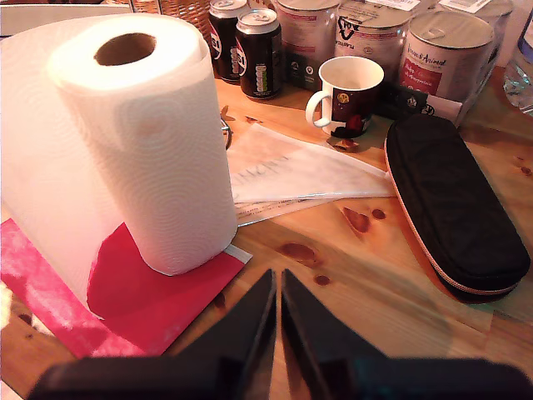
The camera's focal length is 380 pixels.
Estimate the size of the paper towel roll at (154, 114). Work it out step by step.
Real size ≈ 22.1 cm
Endpoints: (107, 20), (223, 248)
Size in pixels = √((223 - 107)² + (248 - 20)²) = 256 px
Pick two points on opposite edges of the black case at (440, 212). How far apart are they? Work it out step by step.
Real size ≈ 9.1 cm
Endpoints: (413, 229), (489, 184)
Size in pixels = √((489 - 413)² + (229 - 184)²) = 88 px
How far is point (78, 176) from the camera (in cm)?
32.4
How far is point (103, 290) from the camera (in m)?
0.362
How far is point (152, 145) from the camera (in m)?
0.250
